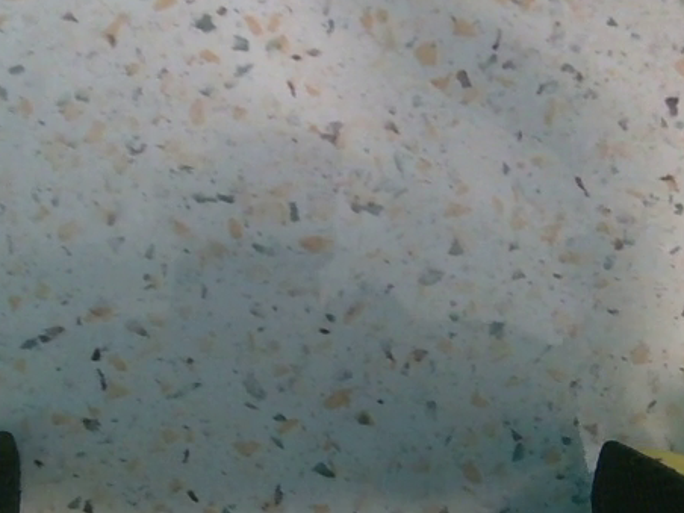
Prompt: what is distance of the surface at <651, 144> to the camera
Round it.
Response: 10 centimeters

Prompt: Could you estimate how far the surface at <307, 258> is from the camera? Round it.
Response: 9 centimeters

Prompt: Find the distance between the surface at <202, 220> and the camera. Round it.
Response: 9 centimeters

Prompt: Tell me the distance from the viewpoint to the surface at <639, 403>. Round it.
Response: 11 centimeters

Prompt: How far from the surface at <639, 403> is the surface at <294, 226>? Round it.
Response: 7 centimeters

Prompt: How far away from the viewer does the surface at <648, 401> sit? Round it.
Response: 11 centimeters

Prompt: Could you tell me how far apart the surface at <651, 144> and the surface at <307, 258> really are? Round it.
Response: 6 centimeters

